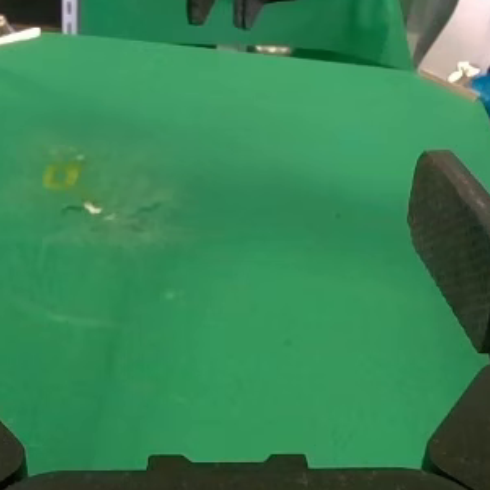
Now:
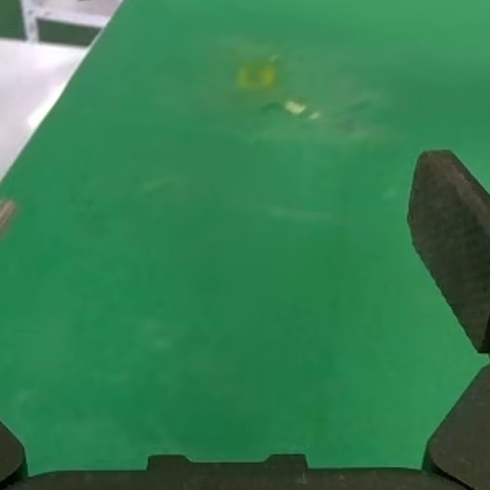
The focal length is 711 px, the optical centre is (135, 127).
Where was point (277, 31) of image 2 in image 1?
[89, 129]
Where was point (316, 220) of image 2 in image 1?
[94, 325]
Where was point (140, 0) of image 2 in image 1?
out of view
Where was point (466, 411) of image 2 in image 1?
on the gripper
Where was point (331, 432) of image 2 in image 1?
out of view
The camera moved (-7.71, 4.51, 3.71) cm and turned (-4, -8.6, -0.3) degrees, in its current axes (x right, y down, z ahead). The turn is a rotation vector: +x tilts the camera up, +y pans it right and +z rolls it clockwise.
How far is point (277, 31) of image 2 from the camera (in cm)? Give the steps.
Same point in image 1: (89, 129)
Lens distortion: small
Without the rotation = (89, 129) rotated by (4, 8.6, 0.3) degrees = (196, 79)
Disparity in x = 196 - 277 = -81 px
Pixels from centre = 196 - 135 = 61 px
Depth = (focal length * move right - pixels from centre * move ahead) / disparity = (711 * (-7.71) - 61 * 3.71) / (-81) = (-5481.81 - 226.31) / (-81) = -5708.12 / (-81) = 70.5 cm
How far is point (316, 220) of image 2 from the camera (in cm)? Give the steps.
Same point in image 1: (94, 325)
Lens distortion: small
Without the rotation = (94, 325) rotated by (4, 8.6, 0.3) degrees = (200, 273)
Disparity in x = 200 - 316 = -116 px
Pixels from centre = 200 - 135 = 65 px
Depth = (focal length * move right - pixels from centre * move ahead) / disparity = (711 * (-7.71) - 65 * 3.71) / (-116) = (-5481.81 - 241.15) / (-116) = -5722.96 / (-116) = 49.3 cm
